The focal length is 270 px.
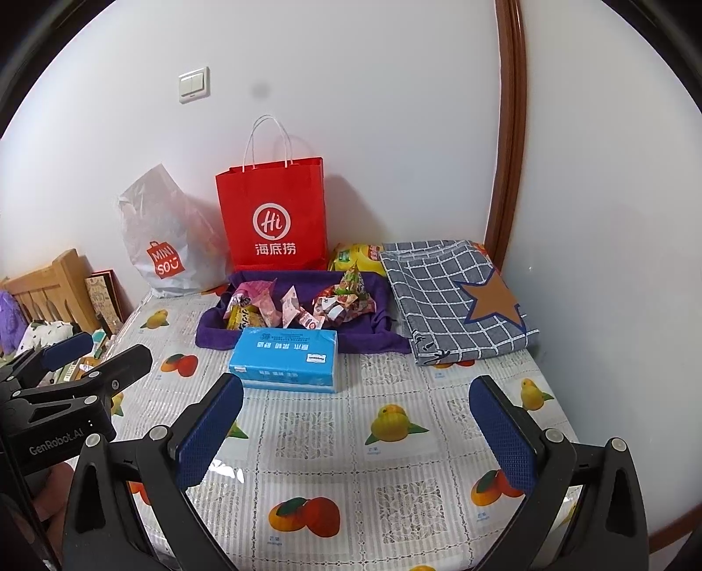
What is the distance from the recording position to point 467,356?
41.6 centimetres

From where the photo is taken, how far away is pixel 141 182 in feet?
1.221

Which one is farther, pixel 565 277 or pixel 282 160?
pixel 282 160

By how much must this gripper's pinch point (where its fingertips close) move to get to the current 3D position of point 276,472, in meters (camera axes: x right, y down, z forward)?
(-0.100, 0.178, 0.145)

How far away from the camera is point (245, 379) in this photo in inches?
14.47

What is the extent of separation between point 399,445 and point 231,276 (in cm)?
49.1

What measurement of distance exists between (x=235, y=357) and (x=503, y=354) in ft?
1.495

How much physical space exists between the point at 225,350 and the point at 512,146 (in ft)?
2.648

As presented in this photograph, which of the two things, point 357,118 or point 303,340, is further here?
point 357,118

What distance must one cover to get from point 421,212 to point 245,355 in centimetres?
55.0

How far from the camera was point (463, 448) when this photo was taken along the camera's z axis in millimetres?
302

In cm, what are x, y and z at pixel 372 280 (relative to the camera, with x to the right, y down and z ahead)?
(3.4, -4.0, 58.4)

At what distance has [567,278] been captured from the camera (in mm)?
447

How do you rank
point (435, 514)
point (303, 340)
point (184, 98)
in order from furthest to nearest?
point (184, 98)
point (303, 340)
point (435, 514)

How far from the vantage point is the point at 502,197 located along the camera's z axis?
2.015ft

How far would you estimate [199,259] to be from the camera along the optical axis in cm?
53.7

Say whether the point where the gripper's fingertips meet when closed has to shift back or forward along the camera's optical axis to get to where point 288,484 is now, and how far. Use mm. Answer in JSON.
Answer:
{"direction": "forward", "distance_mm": 136}

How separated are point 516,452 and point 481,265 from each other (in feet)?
1.904

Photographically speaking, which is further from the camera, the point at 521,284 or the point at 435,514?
the point at 521,284

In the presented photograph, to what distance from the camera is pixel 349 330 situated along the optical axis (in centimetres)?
48.5

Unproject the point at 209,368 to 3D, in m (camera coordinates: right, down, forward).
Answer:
(-0.255, 0.120, 0.407)

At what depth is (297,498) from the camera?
251 millimetres

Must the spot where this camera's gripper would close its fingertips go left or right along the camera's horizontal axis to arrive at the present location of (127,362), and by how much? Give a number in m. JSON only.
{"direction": "left", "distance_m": 0.129}

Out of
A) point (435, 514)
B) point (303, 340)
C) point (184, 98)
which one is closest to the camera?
point (435, 514)

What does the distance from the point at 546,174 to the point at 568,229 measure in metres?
0.145

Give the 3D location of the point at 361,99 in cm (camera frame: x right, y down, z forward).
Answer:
(1.1, -45.9, 50.0)

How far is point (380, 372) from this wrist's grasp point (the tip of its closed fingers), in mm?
301
